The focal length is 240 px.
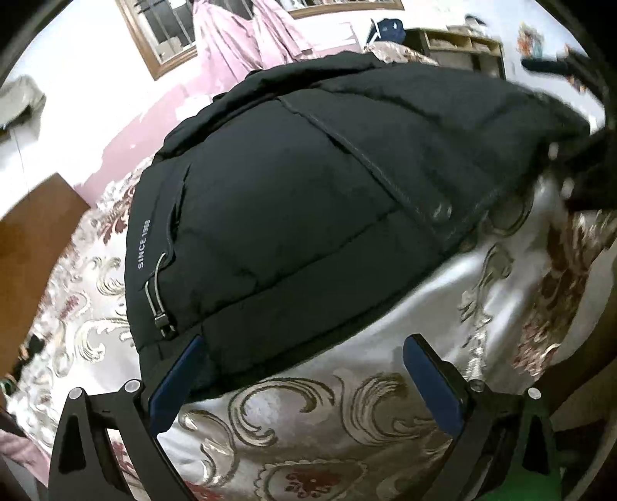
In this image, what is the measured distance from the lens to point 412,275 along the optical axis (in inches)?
5.27

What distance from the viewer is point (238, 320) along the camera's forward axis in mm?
137

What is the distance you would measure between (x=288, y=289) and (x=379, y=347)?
65 mm

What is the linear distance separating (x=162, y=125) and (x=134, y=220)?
129.1 centimetres

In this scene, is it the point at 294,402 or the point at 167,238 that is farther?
the point at 167,238

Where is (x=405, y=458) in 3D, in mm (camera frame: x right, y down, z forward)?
(61, 116, 101)

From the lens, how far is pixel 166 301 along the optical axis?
0.145m

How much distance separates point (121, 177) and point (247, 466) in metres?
1.667

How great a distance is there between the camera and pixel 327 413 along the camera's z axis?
124mm

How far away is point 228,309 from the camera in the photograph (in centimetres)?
13.9

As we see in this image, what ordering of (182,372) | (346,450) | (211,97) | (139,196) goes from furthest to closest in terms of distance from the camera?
1. (211,97)
2. (139,196)
3. (346,450)
4. (182,372)

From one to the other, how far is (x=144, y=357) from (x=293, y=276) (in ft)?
0.426

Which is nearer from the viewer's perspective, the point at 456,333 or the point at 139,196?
the point at 456,333

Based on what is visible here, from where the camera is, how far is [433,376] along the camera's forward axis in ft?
0.252

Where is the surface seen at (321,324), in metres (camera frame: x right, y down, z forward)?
(0.009, 0.032, 0.134)

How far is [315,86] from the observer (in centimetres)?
27.0

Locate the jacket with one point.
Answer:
(308, 185)

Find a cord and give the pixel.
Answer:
(155, 281)

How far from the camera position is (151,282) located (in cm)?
15.4
